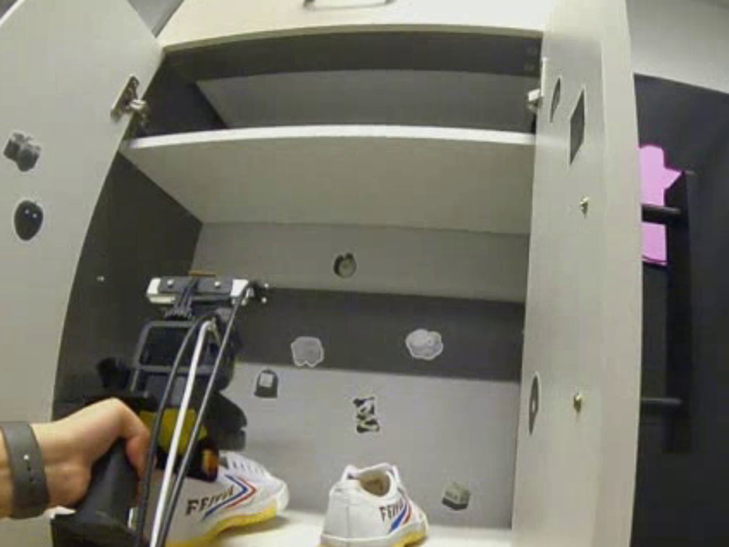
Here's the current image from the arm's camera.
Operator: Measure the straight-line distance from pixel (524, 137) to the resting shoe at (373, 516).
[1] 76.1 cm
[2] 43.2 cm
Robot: 2
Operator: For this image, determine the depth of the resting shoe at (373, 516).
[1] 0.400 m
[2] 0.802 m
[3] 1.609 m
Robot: 1
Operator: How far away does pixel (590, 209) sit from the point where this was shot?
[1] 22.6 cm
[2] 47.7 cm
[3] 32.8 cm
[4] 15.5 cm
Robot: 1
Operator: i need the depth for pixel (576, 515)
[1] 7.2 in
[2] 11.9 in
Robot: 1
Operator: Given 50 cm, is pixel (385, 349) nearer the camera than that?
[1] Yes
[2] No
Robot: 2
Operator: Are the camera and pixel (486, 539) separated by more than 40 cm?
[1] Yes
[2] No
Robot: 1
